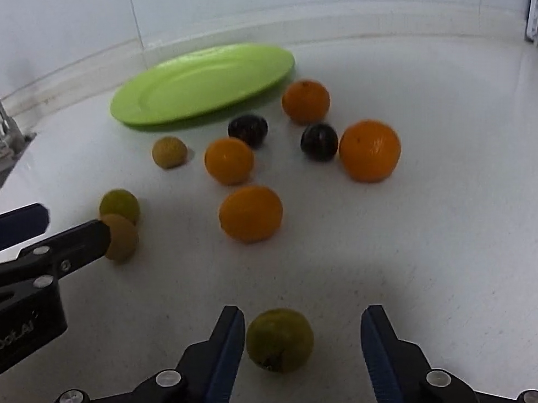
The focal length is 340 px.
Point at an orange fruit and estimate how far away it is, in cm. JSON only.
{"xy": [369, 144], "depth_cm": 20.0}
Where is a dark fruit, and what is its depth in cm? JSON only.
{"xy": [320, 139], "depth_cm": 22.9}
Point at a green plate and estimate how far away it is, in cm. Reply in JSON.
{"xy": [201, 82], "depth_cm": 37.0}
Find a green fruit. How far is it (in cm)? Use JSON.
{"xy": [280, 335], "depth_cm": 12.7}
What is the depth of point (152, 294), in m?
0.17
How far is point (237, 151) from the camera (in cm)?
21.7
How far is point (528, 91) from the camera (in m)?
0.33
